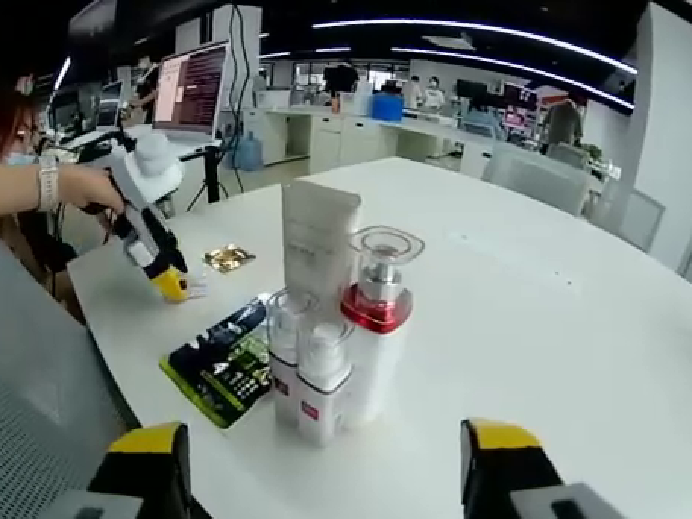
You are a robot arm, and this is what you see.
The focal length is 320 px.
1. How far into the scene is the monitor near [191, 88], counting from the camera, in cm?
61.6 centimetres
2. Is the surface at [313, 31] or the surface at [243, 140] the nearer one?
The surface at [243, 140]
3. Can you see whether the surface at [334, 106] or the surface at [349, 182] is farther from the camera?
The surface at [334, 106]
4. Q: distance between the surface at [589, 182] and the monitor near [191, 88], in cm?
128.8 centimetres
